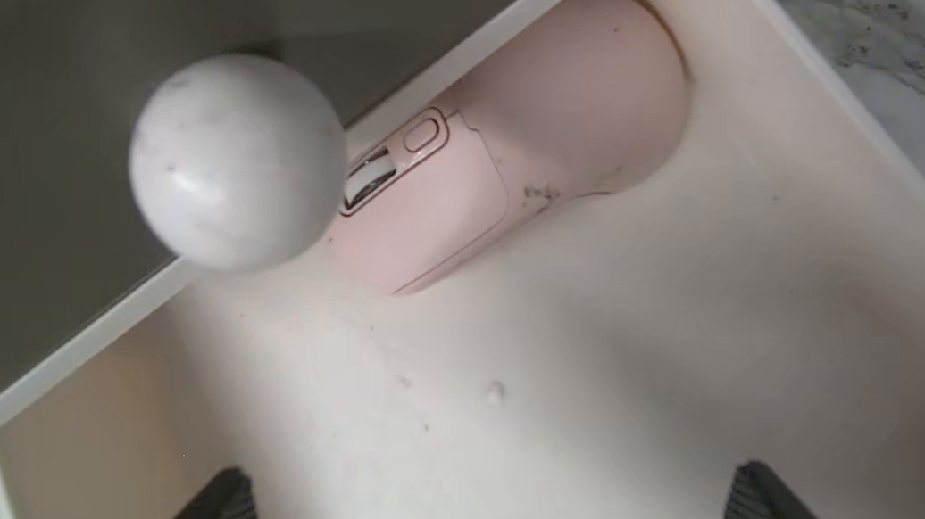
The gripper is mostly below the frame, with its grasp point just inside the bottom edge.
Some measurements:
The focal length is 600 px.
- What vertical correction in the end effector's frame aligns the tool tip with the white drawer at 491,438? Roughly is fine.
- 5 cm down
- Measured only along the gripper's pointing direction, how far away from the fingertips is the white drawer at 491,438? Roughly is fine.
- about 6 cm
